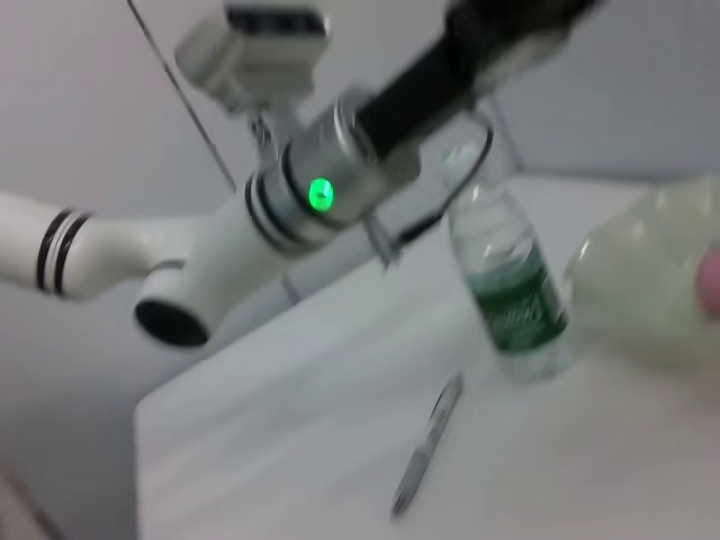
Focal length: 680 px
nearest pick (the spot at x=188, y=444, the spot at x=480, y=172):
spot at x=480, y=172
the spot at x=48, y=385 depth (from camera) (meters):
0.835
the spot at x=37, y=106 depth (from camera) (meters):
0.782
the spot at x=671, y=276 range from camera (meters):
0.537
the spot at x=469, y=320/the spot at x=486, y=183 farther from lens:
spot at x=469, y=320
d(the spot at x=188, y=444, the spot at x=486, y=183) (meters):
0.406
